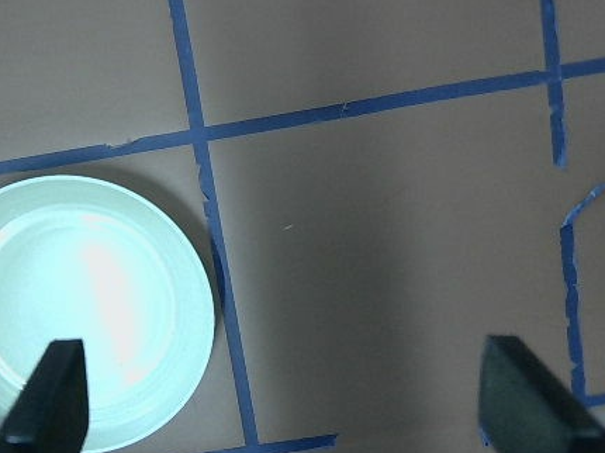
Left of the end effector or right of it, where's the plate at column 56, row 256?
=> Left.
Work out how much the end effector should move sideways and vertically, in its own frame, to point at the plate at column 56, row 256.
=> 14.2cm left; 6.4cm down.
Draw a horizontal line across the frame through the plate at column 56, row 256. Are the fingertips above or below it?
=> Below.
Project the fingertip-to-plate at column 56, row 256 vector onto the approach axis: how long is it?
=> 28.9cm.
